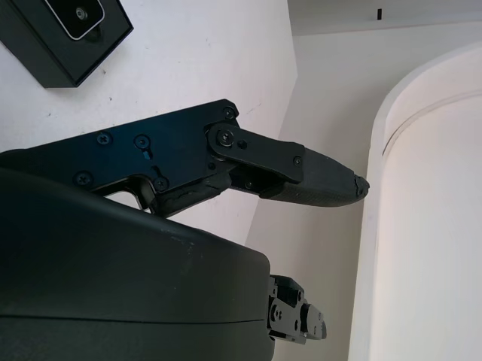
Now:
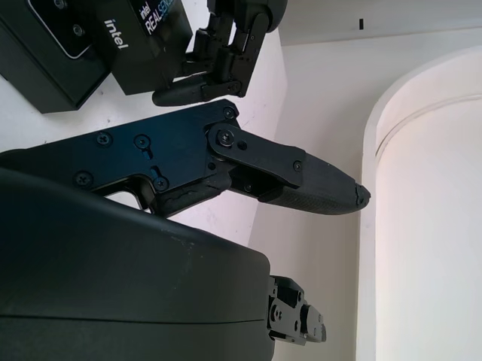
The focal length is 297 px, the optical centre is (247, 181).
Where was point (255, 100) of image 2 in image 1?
[262, 88]
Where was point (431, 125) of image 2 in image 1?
[444, 120]
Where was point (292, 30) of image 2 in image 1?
[306, 19]
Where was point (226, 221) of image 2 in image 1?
[227, 205]
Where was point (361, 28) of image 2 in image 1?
[378, 19]
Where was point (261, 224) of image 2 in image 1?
[265, 212]
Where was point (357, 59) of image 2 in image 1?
[372, 51]
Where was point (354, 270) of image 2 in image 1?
[354, 261]
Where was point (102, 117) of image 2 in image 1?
[104, 94]
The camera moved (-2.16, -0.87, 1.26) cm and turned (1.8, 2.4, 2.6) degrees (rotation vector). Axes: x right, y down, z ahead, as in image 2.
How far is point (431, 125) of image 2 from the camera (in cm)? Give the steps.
In image 1: (444, 120)
Lens distortion: small
Corrected for the turn = (444, 120) rotated by (-1.8, -2.4, -2.6) degrees = (423, 123)
Parallax in x = 423 − 431 = -8 px, too small to triangulate
Estimated depth ≈ 96.2 cm
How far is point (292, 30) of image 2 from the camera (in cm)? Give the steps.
In image 1: (306, 19)
Lens distortion: small
Corrected for the turn = (306, 19) rotated by (-1.8, -2.4, -2.6) degrees = (285, 30)
Parallax in x = 285 − 292 = -7 px, too small to triangulate
Estimated depth ≈ 138.4 cm
